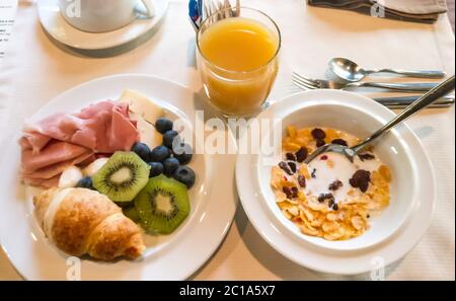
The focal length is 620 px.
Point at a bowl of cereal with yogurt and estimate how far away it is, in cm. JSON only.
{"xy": [336, 179], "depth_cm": 61.6}
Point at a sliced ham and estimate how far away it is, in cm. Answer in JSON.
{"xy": [74, 140], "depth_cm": 63.1}
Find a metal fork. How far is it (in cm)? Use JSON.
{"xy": [345, 86], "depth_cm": 69.4}
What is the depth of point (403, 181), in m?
0.595
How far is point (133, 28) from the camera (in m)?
0.743
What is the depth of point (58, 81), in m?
0.726
